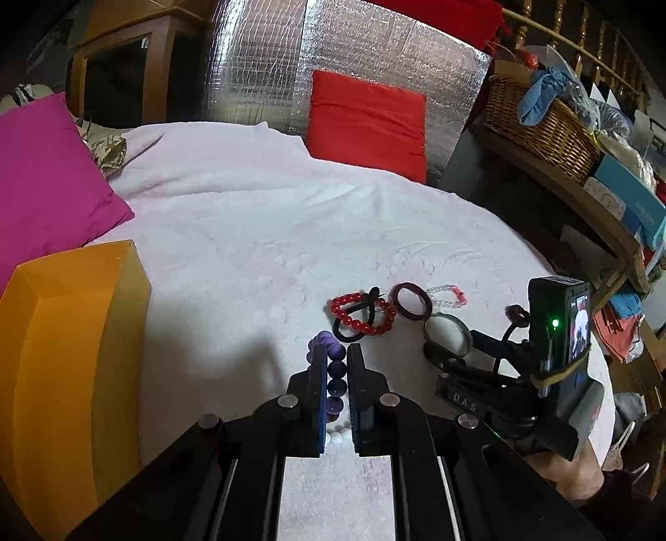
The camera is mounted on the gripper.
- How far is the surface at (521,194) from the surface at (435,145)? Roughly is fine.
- 43 centimetres
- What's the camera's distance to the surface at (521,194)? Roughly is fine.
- 82 centimetres
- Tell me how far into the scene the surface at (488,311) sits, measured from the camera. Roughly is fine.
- 30 centimetres
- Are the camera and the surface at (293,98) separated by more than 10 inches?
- yes
